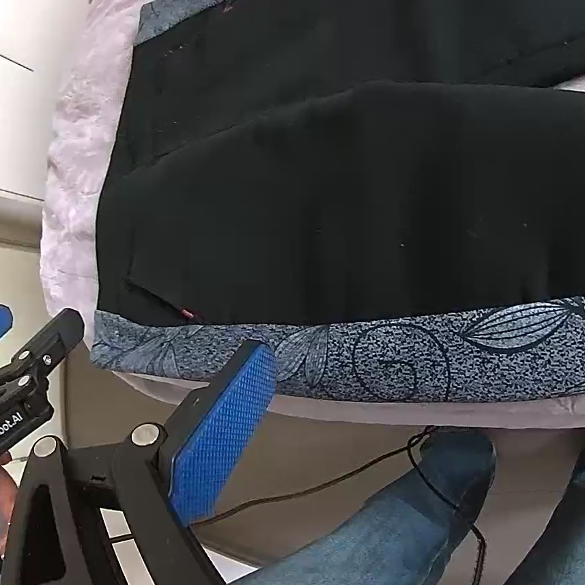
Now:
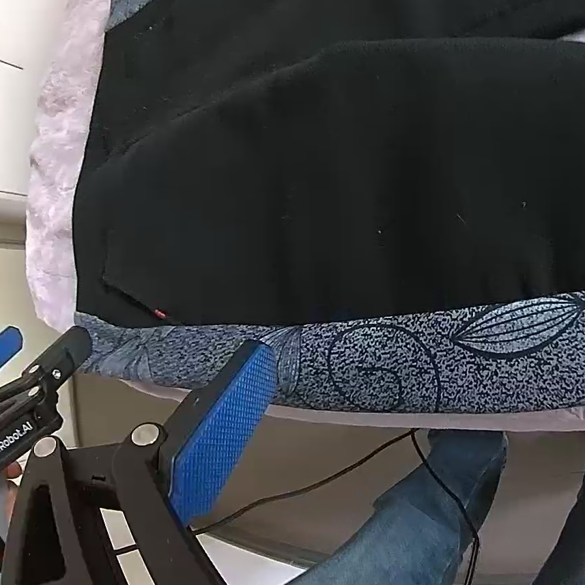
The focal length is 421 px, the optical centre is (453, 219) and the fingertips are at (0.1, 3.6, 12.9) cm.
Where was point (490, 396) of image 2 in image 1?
[492, 386]
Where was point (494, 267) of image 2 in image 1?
[500, 276]
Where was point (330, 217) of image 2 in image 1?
[362, 232]
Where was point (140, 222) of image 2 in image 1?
[173, 230]
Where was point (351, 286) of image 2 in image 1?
[374, 289]
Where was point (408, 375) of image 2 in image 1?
[423, 367]
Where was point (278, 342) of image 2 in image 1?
[306, 339]
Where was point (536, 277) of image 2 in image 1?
[534, 285]
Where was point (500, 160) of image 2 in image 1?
[511, 190]
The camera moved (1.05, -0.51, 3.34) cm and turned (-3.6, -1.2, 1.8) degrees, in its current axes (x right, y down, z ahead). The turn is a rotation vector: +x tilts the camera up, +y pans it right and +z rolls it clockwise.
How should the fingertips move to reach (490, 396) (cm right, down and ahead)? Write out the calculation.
In image 1: (492, 386)
Lens distortion: large, but it has little effect on this depth
With the camera's turn undone = (492, 386) rotated by (3.6, 1.2, -1.8) degrees = (505, 355)
Parallax in y = 355 - 396 = -41 px
Pixels from centre = 355 - 219 = 136 px
Depth = (focal length · move down - pixels from centre · move ahead) / parallax = (421 · (-0.51) - 136 · 3.34) / (-41) = (-214.71 - 454.24) / (-41) = -668.95 / (-41) = 16.3 cm
Right of the camera ≈ 1.5 cm
Down from the camera ≈ 7.3 cm
Offset = (right, down, depth) - fingertips = (1.5, 7.3, 16.3) - (0.1, 3.6, 12.9) = (1.4, 3.7, 3.4) cm
Between the fingers? no
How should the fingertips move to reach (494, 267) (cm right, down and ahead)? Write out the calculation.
In image 1: (500, 276)
Lens distortion: small
With the camera's turn undone = (500, 276) rotated by (3.6, 1.2, -1.8) degrees = (510, 248)
Parallax in y = 248 - 267 = -19 px
Pixels from centre = 248 - 219 = 29 px
Depth = (focal length · move down - pixels from centre · move ahead) / parallax = (421 · (-0.51) - 29 · 3.34) / (-19) = (-214.71 - 96.86) / (-19) = -311.57 / (-19) = 16.4 cm
Right of the camera = (x - centre x) · depth / focal length = (494 - 453) · 16.4 / 421 = 1.6 cm
Down from the camera = (y - centre y) · depth / focal length = (267 - 219) · 16.4 / 421 = 1.9 cm
Offset = (right, down, depth) - fingertips = (1.6, 1.9, 16.4) - (0.1, 3.6, 12.9) = (1.5, -1.7, 3.5) cm
Between the fingers? no
